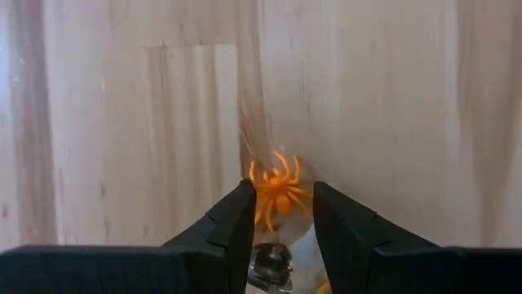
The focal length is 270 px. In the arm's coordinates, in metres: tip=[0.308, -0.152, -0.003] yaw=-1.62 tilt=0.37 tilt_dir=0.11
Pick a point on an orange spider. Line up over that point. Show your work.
Orange spider: at (278, 190)
Going straight down, the gripper lands at: (286, 193)
Error right in the picture ≈ -0.003 m
Error up in the picture ≈ 0.001 m
Picture right, in the arm's axes = (cos(yaw), sin(yaw)) = (cos(-1.62), sin(-1.62)) = (-0.049, -0.999)
Picture up, in the arm's axes = (-sin(yaw), cos(yaw)) = (0.999, -0.049)
Move = error right · picture right + error up · picture up = -0.003 · (-0.049, -0.999) + 0.001 · (0.999, -0.049) = (0.001, 0.003) m
Target = tip + move = (0.308, -0.152) + (0.001, 0.003) = (0.309, -0.149) m
Distance to move = √(0.001² + 0.003²) = 0.003 m
Already lined up (within 0.02 m)? 0.003 < 0.02, so yes
